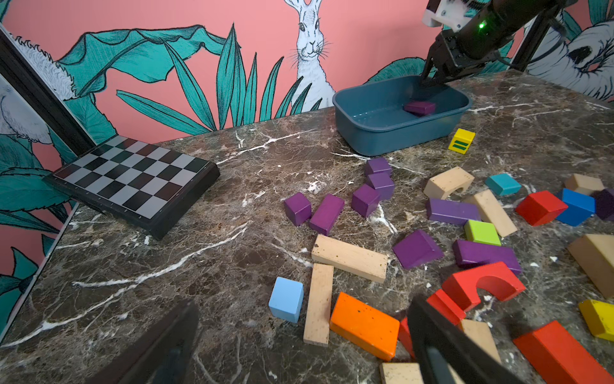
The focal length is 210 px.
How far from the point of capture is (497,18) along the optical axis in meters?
0.30

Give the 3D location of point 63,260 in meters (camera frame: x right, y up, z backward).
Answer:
(-0.332, -0.097, -0.299)

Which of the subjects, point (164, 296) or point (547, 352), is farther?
point (164, 296)

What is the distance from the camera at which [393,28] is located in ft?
1.72

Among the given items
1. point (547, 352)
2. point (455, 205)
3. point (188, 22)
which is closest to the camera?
point (547, 352)

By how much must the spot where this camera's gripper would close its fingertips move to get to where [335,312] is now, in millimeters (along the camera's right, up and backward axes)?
(33, -64, -114)

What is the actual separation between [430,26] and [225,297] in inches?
21.25

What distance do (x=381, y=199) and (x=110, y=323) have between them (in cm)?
37.3

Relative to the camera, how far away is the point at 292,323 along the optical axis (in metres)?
0.23

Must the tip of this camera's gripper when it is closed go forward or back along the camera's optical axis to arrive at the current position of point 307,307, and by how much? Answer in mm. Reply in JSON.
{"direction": "forward", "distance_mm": 145}

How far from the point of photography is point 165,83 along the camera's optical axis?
0.46m

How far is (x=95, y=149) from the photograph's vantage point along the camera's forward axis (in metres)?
0.43

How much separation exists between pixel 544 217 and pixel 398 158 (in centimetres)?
20.2

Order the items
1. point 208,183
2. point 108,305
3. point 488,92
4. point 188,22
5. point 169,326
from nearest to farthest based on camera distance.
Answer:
point 169,326 < point 108,305 < point 208,183 < point 188,22 < point 488,92

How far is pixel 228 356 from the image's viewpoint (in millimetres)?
214

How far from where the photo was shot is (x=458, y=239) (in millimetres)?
268

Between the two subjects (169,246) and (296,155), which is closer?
(169,246)

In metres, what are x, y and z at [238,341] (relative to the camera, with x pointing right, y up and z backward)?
(-0.065, -0.150, -0.223)

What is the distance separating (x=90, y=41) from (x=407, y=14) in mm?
663

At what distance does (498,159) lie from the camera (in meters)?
0.38

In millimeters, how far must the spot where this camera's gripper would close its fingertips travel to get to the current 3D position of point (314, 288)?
156

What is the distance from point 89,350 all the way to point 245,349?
16.6 cm

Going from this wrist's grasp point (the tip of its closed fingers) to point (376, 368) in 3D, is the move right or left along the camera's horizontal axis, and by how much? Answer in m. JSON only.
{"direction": "right", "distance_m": 0.070}

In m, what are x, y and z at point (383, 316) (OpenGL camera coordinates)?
(0.077, -0.116, -0.203)

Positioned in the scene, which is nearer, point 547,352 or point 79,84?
point 547,352

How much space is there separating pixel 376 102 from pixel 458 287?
395 mm

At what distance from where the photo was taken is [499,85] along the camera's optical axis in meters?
0.57
